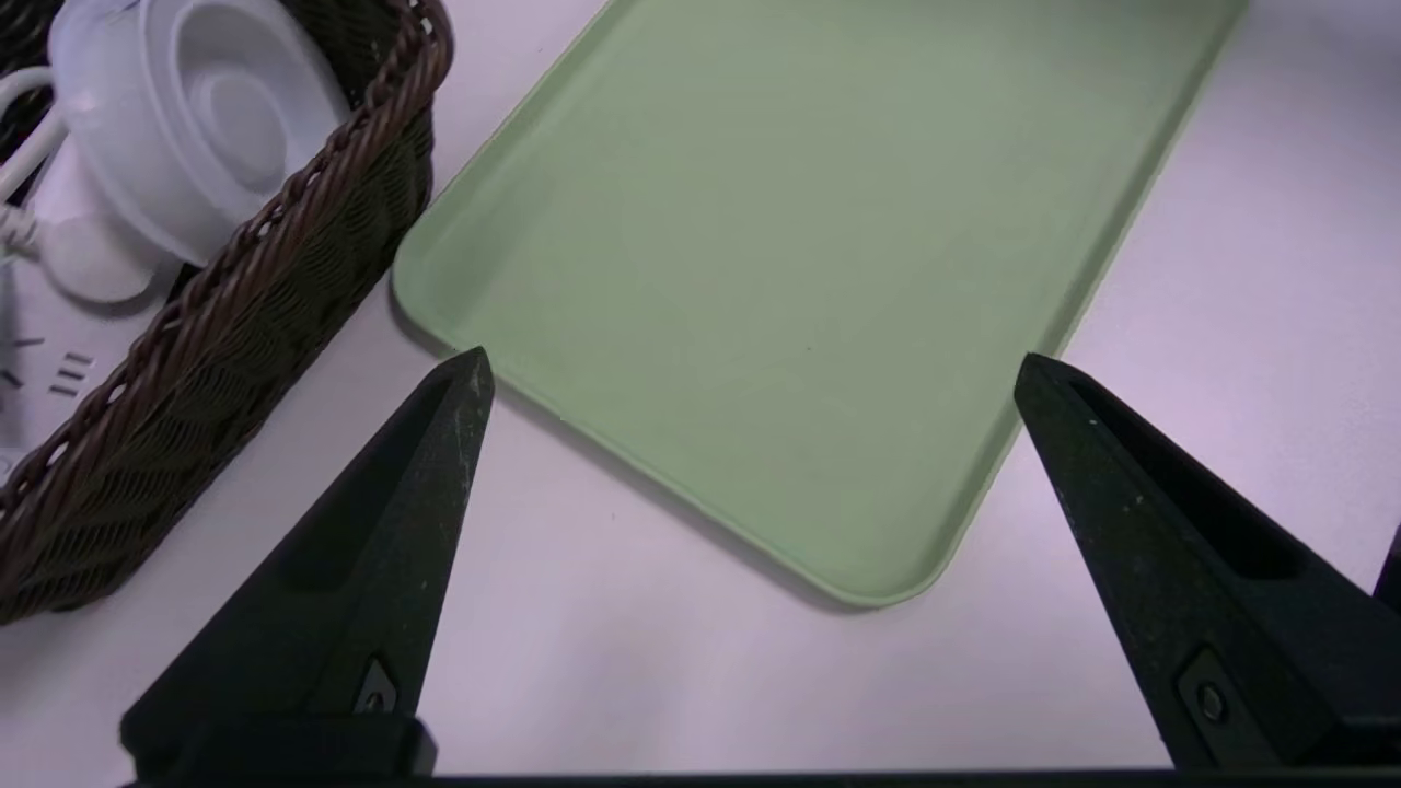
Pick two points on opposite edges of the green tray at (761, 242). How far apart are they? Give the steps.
Real size ~ 27.0 cm
Opposite edges: (571, 50), (1075, 319)
Apparent size = sqrt((1075 - 571)**2 + (319 - 50)**2) = 571 px
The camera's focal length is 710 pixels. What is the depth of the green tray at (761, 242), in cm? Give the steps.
Depth = focal length * real size / apparent size = 710 * 27.0 / 571 = 33.6 cm
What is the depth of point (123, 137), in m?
0.23
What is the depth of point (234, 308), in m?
0.22
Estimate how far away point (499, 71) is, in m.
0.36
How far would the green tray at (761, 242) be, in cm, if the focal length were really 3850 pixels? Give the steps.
Depth = focal length * real size / apparent size = 3850 * 27.0 / 571 = 182.0 cm
